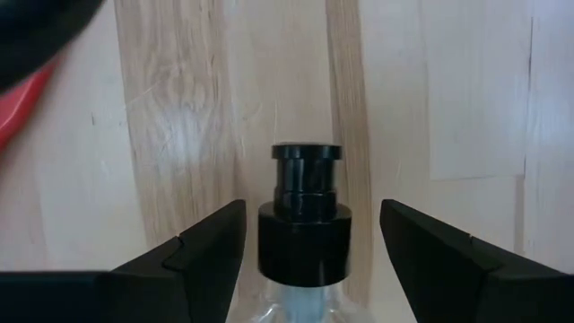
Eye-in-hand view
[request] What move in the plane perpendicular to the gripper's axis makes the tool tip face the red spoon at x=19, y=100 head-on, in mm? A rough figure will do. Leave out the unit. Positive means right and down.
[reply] (-123, -40)
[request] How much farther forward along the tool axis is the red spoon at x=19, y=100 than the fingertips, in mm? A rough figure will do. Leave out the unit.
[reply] 25
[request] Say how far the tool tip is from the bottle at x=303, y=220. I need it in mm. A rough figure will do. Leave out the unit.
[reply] 15
